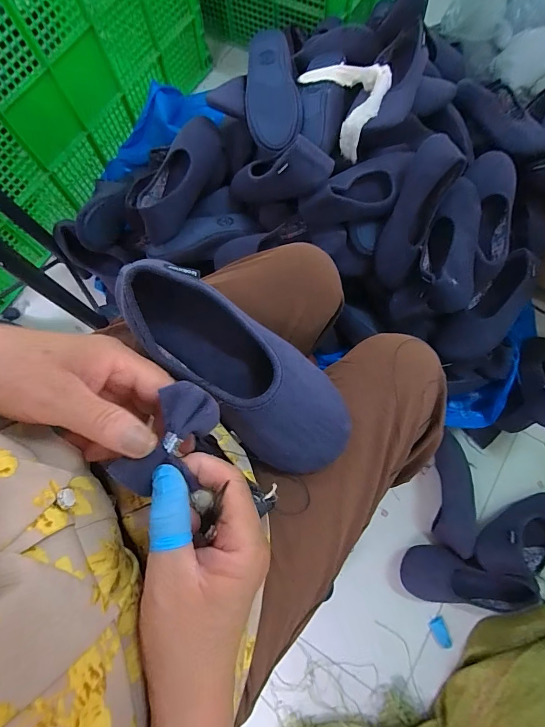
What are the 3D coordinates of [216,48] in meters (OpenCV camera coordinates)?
(-0.177, -0.998, 1.108)

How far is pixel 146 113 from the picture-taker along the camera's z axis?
96.2 cm

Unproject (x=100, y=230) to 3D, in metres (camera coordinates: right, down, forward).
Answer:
(-0.362, -0.279, 0.734)

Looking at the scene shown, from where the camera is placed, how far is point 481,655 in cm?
64.9

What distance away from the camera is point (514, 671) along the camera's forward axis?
0.604 m

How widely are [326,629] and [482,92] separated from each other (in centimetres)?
118.0

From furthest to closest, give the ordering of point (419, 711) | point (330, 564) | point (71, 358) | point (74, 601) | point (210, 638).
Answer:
point (419, 711)
point (330, 564)
point (71, 358)
point (210, 638)
point (74, 601)

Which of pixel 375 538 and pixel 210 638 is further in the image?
pixel 375 538

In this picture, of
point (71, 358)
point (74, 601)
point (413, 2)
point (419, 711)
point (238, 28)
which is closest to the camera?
point (74, 601)

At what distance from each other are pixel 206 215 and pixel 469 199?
1.652 ft

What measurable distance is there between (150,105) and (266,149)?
527 millimetres

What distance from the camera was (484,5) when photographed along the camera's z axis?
0.938 m

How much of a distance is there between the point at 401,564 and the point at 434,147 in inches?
30.79

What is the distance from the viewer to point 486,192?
63.0 cm

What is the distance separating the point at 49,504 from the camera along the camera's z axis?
166mm

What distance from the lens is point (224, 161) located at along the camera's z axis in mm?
732

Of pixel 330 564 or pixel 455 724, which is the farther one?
pixel 455 724

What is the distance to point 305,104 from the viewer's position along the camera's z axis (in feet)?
2.147

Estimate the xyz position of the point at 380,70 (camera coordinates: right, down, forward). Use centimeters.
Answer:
(18.1, -49.0, 58.4)

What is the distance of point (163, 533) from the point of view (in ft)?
0.593

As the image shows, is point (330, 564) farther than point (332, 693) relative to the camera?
No

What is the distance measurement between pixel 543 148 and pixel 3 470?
1.027 metres

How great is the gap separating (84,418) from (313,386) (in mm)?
179
